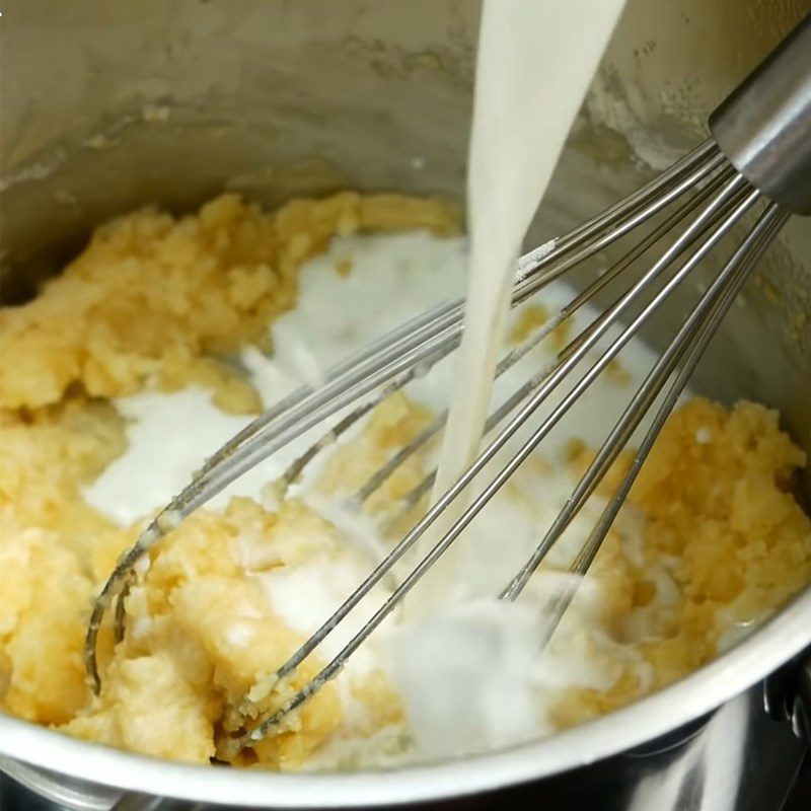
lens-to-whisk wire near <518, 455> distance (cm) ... 25.5
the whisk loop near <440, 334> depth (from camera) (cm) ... 28.0
